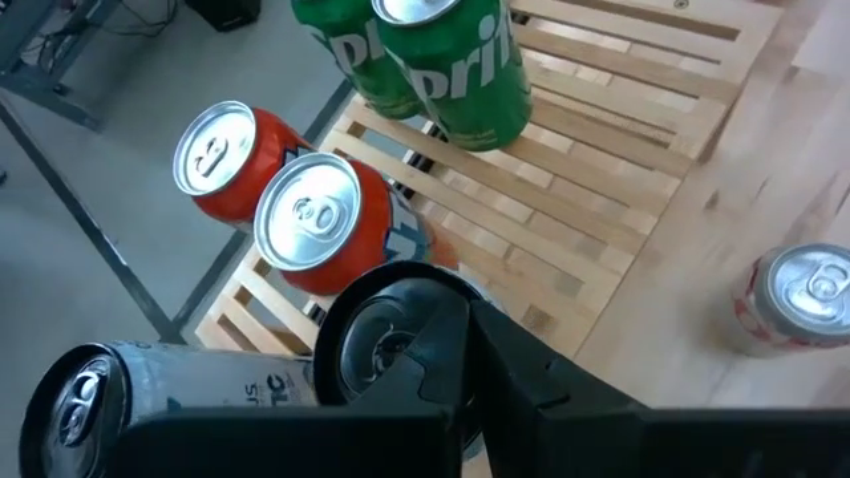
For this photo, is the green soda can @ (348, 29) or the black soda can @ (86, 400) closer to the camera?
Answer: black soda can
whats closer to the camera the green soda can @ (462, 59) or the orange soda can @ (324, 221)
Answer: orange soda can
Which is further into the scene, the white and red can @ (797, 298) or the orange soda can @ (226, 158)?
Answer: white and red can
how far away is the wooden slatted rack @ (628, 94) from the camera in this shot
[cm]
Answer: 27.9
